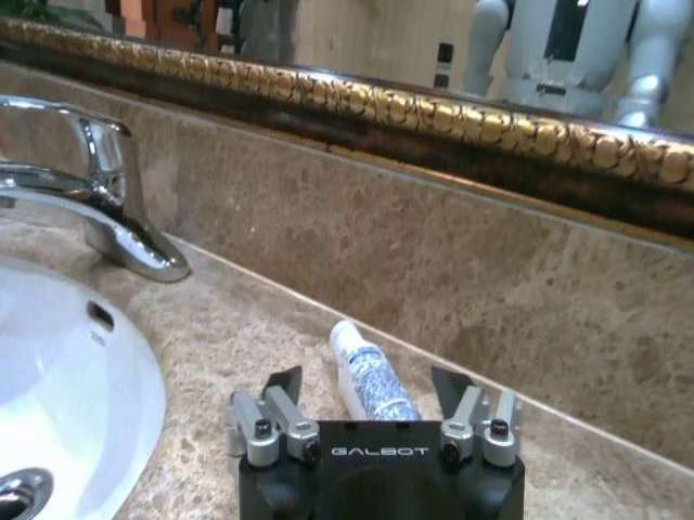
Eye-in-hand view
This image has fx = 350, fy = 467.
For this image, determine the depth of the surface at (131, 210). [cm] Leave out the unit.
37.4
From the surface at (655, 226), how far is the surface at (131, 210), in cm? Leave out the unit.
47.2
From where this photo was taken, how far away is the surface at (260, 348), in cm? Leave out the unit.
31.0
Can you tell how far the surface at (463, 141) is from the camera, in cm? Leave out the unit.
28.7
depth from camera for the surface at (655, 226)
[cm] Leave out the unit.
25.4
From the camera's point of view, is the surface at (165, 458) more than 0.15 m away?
Yes
